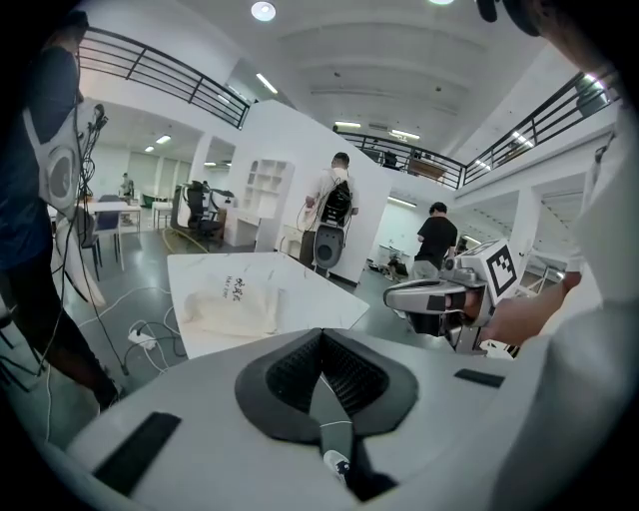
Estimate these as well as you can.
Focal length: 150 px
Relative to the camera, the spot at pixel <249, 145> sits at a depth of 3.1 metres.
Measured from the camera, the farther of the spot at pixel <399, 201> and the spot at pixel <438, 279> is the spot at pixel <399, 201>.
The spot at pixel <434, 150> and the spot at pixel <396, 271> differ in depth, and the closer of them is the spot at pixel <396, 271>.
The direct distance between the spot at pixel <237, 148> and the spot at pixel <244, 183> works out to 1.1 metres.
